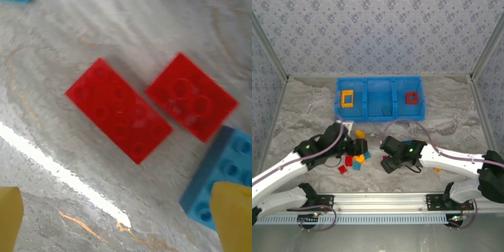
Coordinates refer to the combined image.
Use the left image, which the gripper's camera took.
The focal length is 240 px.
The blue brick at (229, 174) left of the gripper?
No.

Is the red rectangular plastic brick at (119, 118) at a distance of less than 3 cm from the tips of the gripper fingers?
No.

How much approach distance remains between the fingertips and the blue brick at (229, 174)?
~4.6 cm.

